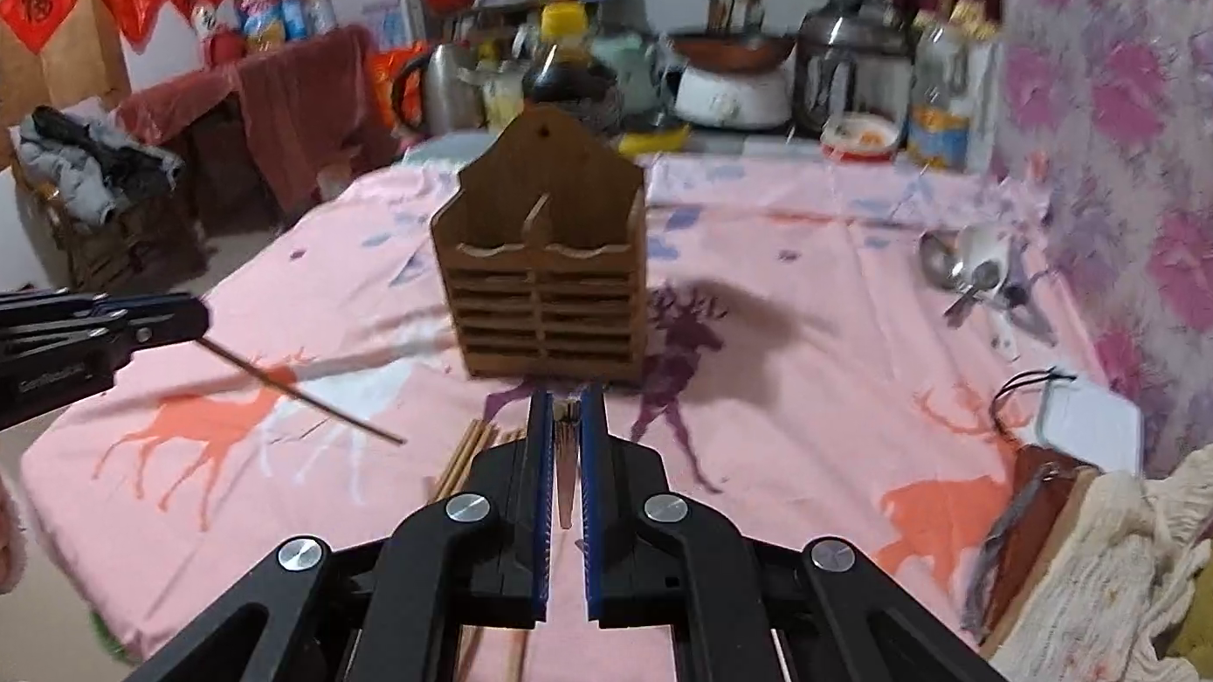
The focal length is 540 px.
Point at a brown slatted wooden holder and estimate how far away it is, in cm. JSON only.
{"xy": [541, 237], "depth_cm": 36.4}
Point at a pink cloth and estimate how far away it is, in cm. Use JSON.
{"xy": [817, 391], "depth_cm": 35.6}
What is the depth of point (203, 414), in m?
0.393
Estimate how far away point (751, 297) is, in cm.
46.5
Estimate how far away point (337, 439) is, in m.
0.370
